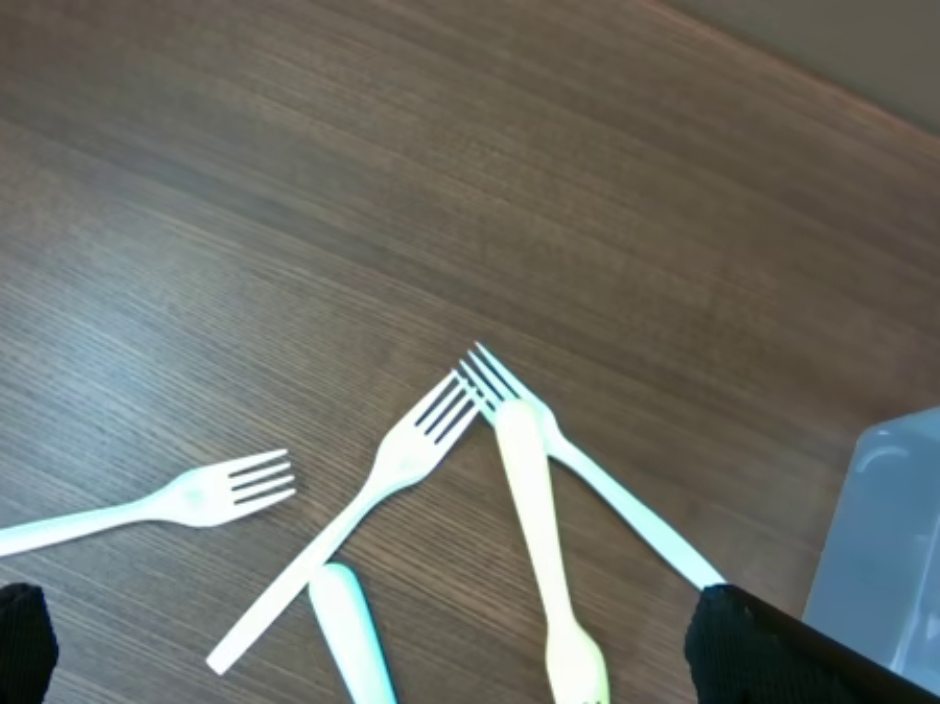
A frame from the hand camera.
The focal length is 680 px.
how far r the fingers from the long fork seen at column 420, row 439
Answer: About 23.2 centimeters straight-line.
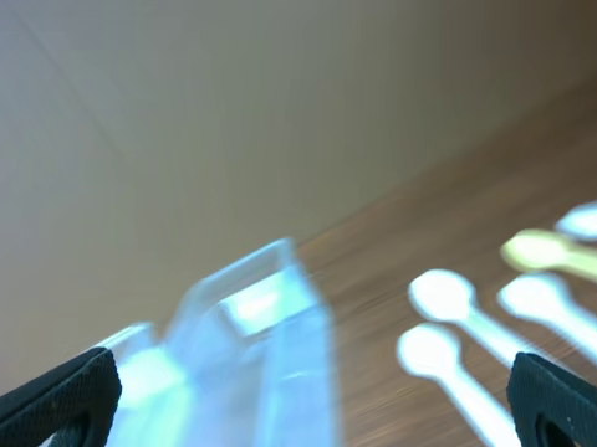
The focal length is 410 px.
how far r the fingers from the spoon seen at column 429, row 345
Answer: About 26.4 centimeters straight-line.
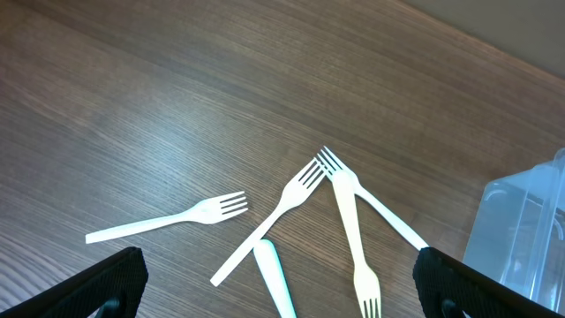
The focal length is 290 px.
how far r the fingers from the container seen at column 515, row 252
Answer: About 27.6 centimeters straight-line.
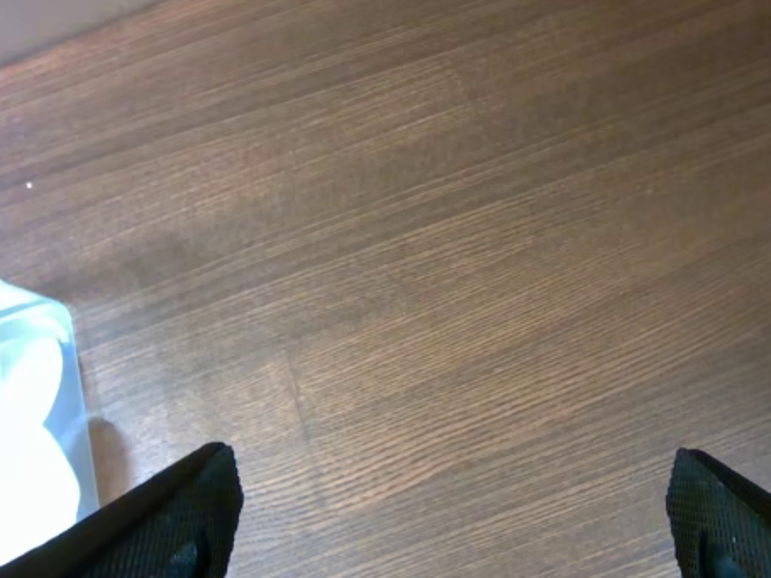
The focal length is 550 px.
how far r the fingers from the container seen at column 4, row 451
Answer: About 34.3 centimeters straight-line.
